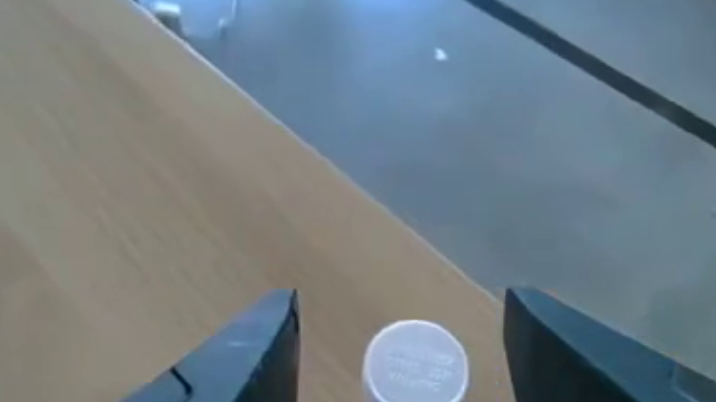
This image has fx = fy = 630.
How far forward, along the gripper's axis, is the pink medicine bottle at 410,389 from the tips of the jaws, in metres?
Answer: 0.035 metres
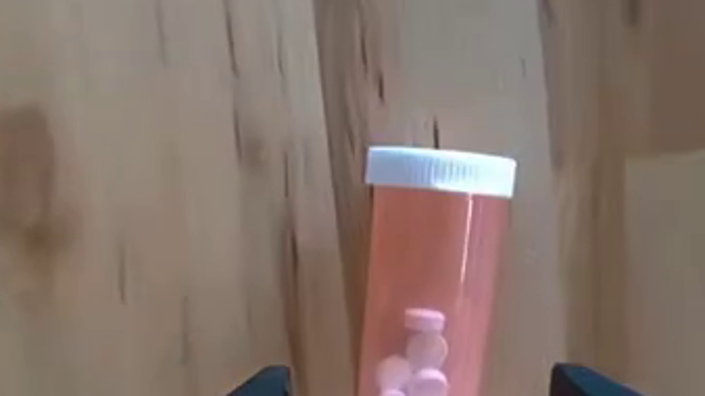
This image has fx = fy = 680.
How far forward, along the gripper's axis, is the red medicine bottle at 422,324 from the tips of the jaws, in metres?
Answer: 0.023 metres
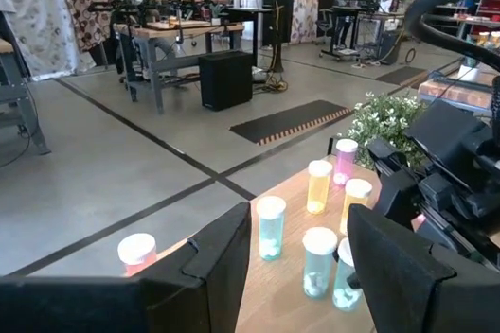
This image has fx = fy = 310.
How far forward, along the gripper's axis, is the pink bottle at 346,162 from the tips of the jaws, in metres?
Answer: 0.289 metres
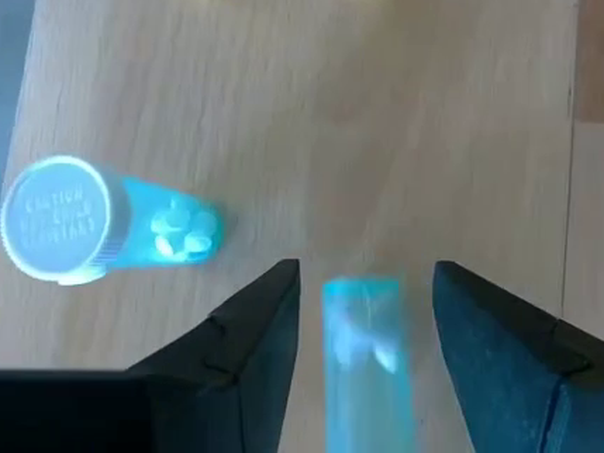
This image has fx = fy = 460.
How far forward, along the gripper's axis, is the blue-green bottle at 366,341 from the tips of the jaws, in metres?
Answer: 0.017 metres
